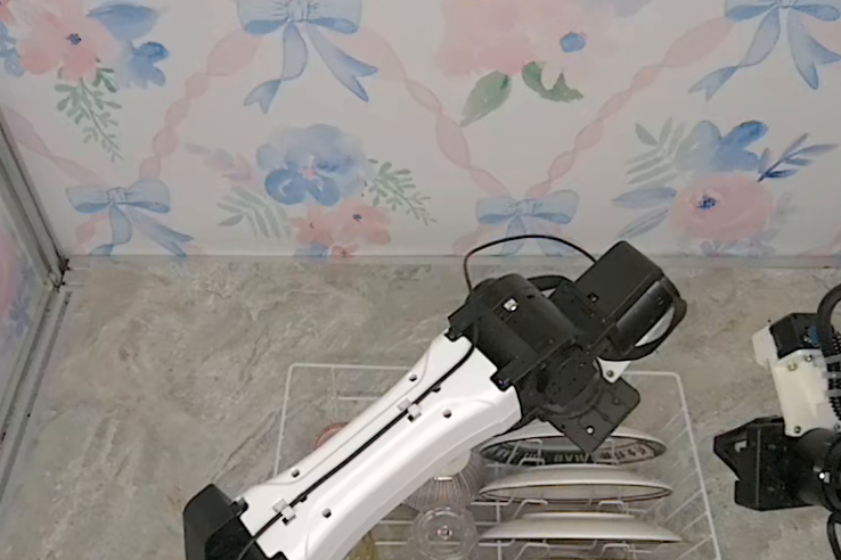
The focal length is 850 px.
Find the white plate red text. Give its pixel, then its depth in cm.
(556, 526), 84.5 cm
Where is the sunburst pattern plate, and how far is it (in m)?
(577, 488), 0.940 m
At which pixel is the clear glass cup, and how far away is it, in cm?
(446, 542), 84.0 cm
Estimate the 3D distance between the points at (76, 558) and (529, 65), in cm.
77.9
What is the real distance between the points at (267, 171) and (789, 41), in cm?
66.7
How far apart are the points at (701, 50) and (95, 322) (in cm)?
85.4
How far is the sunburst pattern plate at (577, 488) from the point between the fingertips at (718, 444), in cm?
22.9
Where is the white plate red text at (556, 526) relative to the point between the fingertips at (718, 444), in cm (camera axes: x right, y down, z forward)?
-12.3, 9.3, 10.6
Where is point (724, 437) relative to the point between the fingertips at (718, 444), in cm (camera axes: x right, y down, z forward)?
0.0, -0.7, -1.4
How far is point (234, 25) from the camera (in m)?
0.989
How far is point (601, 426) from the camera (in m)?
0.689
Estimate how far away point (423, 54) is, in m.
1.018
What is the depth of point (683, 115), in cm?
107.8
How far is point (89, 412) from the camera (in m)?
1.066
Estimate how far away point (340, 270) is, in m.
1.224
